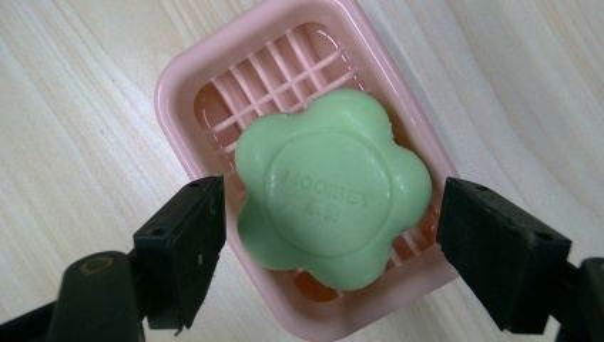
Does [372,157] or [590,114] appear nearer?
[372,157]

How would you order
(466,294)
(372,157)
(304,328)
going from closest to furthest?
(372,157) → (304,328) → (466,294)

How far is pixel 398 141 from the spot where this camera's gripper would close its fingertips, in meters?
0.032

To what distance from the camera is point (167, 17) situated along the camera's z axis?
5.73 inches

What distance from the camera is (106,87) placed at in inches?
5.93

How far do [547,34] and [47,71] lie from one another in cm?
23.2

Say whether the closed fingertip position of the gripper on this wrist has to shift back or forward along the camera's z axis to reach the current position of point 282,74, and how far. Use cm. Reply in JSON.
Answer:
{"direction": "forward", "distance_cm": 2.0}

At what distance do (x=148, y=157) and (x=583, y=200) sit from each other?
20.0cm

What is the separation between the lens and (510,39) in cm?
13.3

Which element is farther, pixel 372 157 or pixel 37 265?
pixel 37 265

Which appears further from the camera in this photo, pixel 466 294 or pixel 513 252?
pixel 466 294

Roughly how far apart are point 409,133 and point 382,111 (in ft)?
0.066

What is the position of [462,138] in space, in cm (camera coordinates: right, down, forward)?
(7.2, -1.4, 13.8)

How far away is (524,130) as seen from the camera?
135mm

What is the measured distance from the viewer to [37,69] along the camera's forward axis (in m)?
0.153

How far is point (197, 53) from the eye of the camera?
114mm

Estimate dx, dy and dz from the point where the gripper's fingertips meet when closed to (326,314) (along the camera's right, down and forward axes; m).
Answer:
(0.001, 0.049, 0.008)

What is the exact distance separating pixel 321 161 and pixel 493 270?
51mm

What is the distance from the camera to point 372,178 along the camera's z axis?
0.302 feet

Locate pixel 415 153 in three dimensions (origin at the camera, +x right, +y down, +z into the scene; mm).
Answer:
(41, -6, 111)

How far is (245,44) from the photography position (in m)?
0.116

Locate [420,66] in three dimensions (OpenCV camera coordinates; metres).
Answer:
(0.053, -0.046, 0.137)

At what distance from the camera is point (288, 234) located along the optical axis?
9.5 centimetres

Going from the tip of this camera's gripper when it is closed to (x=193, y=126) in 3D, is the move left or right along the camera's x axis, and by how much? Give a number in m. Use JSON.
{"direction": "left", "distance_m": 0.051}

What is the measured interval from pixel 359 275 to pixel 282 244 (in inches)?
1.01

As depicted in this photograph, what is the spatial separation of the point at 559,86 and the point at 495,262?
10.8cm

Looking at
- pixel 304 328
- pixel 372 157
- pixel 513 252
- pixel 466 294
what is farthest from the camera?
pixel 466 294
